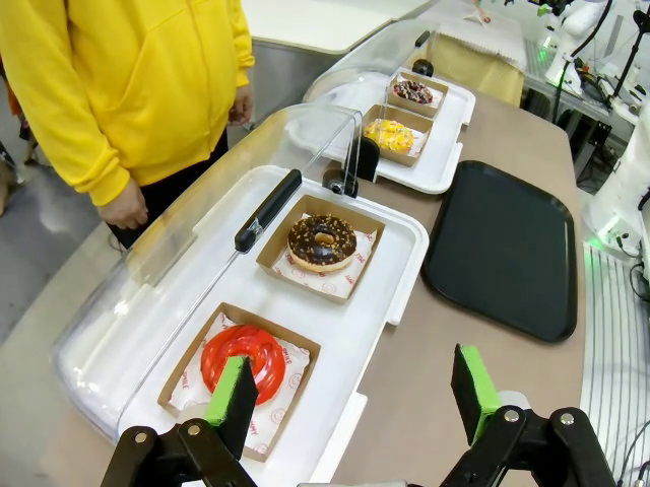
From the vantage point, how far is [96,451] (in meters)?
0.32

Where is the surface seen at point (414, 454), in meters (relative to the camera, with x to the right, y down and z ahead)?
(0.100, 0.228, 0.357)

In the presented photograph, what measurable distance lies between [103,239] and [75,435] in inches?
57.50

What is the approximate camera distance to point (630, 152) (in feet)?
2.14

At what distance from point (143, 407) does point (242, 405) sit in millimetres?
322

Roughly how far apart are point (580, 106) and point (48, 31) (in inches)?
69.51

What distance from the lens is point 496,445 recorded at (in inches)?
2.87

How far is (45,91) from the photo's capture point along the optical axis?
0.35 m

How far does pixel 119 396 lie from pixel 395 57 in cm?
62.7

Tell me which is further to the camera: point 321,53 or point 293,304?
point 321,53

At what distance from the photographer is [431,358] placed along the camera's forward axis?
432mm

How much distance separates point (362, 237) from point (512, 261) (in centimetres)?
25.0

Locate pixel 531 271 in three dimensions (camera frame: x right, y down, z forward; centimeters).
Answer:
(33.4, 3.6, 52.9)

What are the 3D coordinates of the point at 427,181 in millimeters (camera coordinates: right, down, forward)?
(180, -119, 623)

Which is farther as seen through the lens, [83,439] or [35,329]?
[35,329]

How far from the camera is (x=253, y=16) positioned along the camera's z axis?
46.98 inches

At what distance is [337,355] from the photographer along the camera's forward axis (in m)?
0.42

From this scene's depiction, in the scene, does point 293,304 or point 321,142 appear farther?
point 293,304

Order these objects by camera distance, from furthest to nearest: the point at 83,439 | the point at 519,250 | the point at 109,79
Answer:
the point at 519,250 → the point at 109,79 → the point at 83,439

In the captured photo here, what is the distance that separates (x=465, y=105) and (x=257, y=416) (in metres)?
0.82

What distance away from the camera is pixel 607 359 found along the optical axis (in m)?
0.57

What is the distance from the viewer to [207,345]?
0.39m

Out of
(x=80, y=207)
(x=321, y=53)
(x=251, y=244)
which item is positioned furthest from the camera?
(x=80, y=207)
